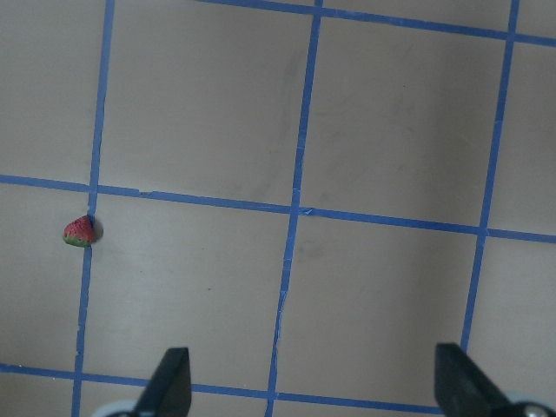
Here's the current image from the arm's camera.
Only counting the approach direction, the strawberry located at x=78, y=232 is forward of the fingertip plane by 29.8 cm.
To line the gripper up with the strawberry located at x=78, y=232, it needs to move 24.4 cm to the left.
